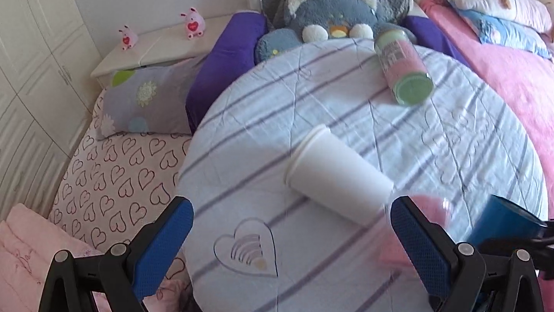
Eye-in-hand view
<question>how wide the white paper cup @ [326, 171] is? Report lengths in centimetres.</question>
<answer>roughly 6.0 centimetres</answer>
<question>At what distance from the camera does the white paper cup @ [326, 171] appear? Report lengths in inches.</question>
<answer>About 8.4 inches from the camera.</answer>
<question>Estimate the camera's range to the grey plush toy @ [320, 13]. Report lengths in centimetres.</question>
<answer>Its depth is about 84.8 centimetres.</answer>
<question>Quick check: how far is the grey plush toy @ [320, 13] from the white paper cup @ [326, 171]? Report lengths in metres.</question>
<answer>0.806 metres or so.</answer>
